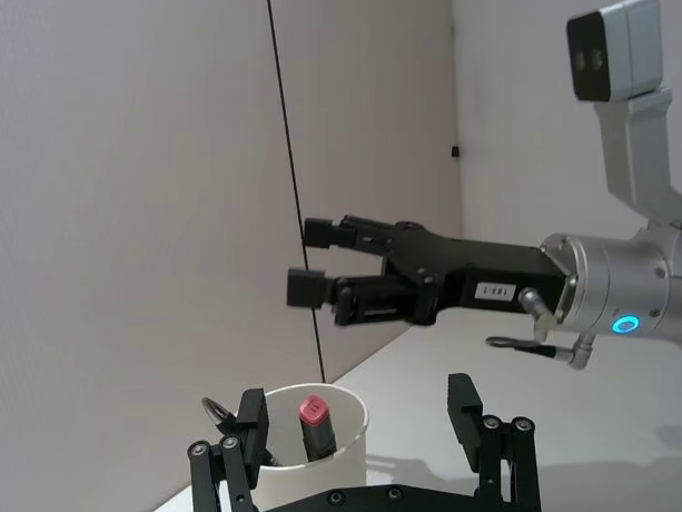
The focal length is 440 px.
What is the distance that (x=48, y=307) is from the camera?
0.295 meters

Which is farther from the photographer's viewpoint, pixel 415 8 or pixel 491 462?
pixel 415 8

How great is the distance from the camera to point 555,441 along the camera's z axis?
39.4cm

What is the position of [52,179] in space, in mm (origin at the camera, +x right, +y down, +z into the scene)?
(-196, -52, 294)

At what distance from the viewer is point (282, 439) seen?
30.4cm

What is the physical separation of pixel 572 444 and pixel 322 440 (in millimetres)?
281

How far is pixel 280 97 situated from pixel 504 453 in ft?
1.325

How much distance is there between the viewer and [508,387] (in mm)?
489

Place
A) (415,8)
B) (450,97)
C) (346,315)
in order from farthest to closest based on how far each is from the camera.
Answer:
(450,97), (415,8), (346,315)

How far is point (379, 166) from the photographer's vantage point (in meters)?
0.598

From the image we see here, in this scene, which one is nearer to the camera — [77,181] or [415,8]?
[77,181]

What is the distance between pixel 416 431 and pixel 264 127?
1.111 feet

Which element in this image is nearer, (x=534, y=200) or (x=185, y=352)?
(x=185, y=352)

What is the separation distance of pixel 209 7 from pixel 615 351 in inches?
23.17

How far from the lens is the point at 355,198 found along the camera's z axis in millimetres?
560

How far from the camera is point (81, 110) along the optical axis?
30.6cm

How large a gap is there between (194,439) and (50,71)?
0.310 m

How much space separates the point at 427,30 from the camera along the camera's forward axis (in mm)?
673

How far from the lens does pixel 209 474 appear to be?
0.482 ft

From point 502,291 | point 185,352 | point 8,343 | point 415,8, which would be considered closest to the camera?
point 502,291

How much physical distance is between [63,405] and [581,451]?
41.4 centimetres

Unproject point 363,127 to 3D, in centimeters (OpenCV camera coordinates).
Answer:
(2.9, -16.7, 56.7)

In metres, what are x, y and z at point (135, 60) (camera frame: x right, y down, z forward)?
(-0.159, -0.151, 0.334)
